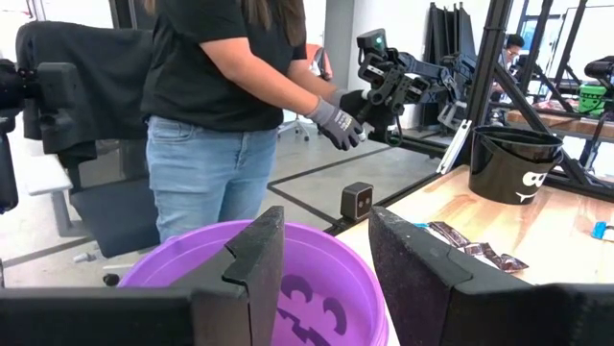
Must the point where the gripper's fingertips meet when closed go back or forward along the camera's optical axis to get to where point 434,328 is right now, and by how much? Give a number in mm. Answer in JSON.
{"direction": "back", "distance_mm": 45}

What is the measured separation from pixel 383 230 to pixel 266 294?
3.7cm

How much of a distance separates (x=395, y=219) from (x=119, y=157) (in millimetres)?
1195

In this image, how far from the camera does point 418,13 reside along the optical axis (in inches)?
154.87

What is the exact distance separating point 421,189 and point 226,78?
443mm

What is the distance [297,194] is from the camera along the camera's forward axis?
2.293 metres

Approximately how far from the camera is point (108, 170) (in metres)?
1.066

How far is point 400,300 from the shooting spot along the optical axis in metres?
0.080

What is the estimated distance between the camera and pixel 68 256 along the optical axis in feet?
5.076

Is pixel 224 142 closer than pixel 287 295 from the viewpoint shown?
No

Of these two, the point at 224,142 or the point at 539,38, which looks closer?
the point at 224,142

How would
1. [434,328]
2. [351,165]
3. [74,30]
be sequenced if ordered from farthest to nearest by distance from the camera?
[351,165] → [74,30] → [434,328]

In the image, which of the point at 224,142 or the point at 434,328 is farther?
the point at 224,142

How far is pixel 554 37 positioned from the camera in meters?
2.607

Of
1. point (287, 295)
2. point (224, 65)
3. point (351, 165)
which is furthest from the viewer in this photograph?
point (351, 165)

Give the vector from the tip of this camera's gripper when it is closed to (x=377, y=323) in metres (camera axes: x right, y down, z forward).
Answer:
(0.023, 0.053, 0.037)

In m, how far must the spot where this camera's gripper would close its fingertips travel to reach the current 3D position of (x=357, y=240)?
0.296

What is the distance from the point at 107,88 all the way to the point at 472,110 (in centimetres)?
99.1

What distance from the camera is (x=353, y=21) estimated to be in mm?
4372

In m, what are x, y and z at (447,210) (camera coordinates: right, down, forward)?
(0.217, 0.060, 0.475)

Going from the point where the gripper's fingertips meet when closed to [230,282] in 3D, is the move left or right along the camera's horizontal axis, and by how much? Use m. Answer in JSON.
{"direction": "left", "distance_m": 0.025}

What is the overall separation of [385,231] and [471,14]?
5474 mm

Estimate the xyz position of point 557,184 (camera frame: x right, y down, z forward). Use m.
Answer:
(0.493, 0.024, 0.602)

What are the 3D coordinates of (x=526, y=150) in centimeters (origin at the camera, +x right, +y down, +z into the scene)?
(36.2, -3.5, 50.6)

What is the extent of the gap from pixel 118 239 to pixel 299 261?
3.018ft

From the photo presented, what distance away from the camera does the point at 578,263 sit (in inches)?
14.43

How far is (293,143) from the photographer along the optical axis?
136.46 inches
